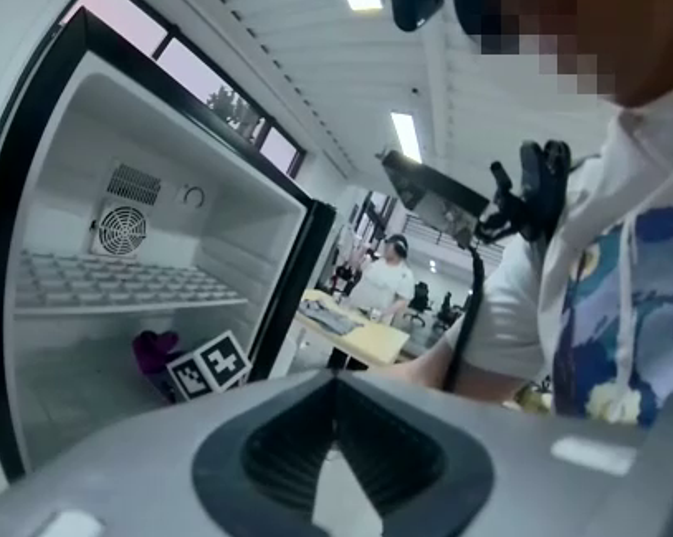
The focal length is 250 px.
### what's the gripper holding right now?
nothing that i can see

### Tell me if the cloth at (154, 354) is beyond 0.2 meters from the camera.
Yes

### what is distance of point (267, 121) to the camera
2.73 meters

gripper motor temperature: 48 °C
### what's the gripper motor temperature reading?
48 °C

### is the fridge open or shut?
the fridge is open, so you can see inside it.

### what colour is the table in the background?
pale yellow

